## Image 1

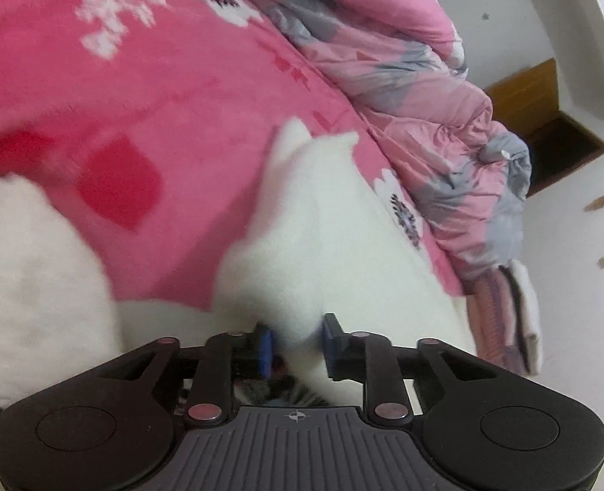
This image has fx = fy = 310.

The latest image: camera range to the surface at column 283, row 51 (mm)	496
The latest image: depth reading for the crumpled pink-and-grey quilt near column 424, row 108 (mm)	687
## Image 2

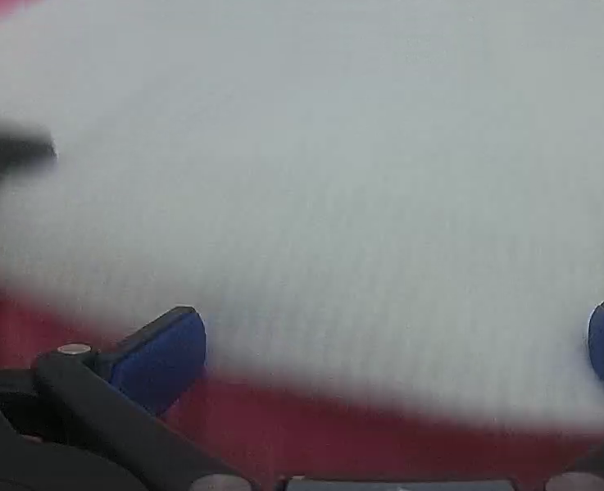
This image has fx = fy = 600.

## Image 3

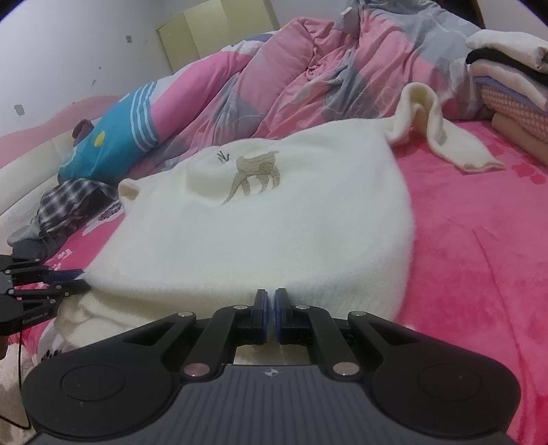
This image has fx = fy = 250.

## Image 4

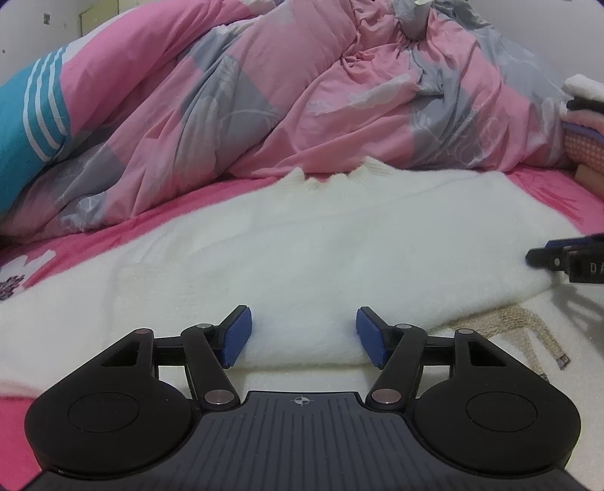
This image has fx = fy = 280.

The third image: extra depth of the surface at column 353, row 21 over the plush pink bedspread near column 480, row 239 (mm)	326
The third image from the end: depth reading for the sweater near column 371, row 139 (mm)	198
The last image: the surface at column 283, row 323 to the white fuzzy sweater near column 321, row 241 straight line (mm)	76
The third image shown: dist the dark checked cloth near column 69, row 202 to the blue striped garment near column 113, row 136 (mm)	253
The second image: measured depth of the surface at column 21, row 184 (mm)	185
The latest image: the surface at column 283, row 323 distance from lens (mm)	143
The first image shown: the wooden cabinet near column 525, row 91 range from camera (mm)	1852
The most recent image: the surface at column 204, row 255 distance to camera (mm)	199
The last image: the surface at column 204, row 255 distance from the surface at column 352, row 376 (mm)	135
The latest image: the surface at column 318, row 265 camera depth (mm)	179
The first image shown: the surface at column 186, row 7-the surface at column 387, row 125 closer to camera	surface at column 186, row 7
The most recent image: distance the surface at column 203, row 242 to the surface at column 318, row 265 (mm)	100
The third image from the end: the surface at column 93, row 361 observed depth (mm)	95
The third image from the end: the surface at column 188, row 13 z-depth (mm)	333
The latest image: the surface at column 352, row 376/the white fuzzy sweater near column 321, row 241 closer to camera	surface at column 352, row 376
